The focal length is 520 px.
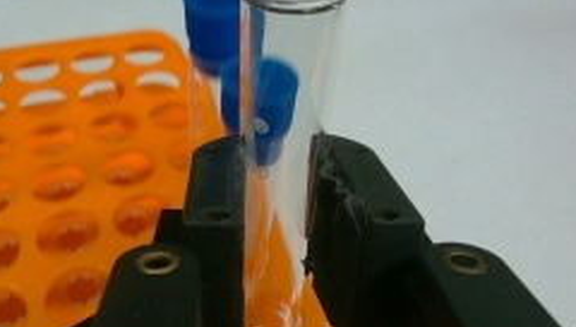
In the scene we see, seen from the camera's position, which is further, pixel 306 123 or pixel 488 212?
pixel 488 212

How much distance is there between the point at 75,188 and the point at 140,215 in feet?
0.081

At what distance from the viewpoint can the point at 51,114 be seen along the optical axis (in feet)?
0.616

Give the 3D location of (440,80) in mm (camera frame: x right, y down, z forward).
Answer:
(91, -50, 326)

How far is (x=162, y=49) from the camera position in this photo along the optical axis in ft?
0.753

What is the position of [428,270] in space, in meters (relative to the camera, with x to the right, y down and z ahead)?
(0.019, 0.014, 0.073)

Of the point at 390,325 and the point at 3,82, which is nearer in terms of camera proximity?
the point at 390,325

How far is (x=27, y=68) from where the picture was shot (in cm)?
23.0

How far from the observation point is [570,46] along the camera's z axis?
1.232 feet

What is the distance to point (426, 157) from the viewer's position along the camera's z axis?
0.271 meters

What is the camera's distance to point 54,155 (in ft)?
0.566

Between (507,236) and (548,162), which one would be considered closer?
(507,236)

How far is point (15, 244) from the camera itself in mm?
145

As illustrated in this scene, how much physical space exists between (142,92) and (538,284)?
17.7 centimetres

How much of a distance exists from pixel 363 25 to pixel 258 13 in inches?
12.17

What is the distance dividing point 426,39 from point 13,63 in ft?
0.853

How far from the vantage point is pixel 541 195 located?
0.857 feet

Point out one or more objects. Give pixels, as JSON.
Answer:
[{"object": "uncapped glass tube", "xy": [286, 116]}]
